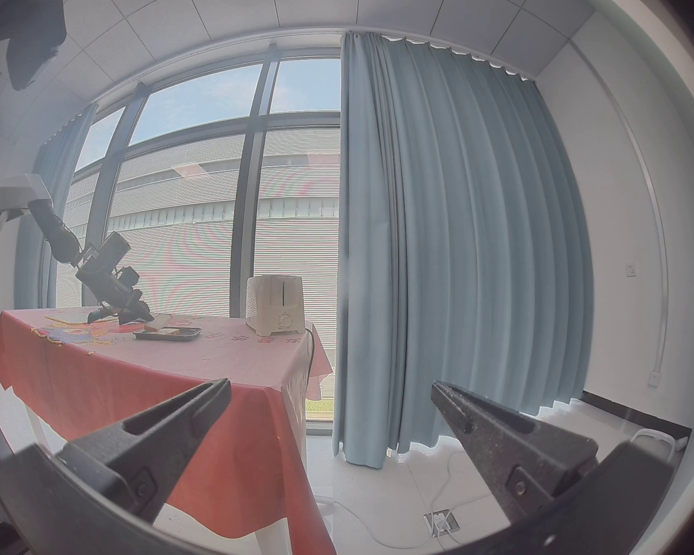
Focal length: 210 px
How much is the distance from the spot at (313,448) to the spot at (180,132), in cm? It comes to 232.0 cm.
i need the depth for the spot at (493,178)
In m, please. Depth: 1.061 m.
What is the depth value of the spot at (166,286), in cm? That's 115.0 cm.
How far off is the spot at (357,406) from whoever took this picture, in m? The spot at (357,406) sits about 0.897 m away.
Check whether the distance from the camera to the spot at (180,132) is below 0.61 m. No.
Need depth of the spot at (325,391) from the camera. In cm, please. Looks like 112.5 cm.
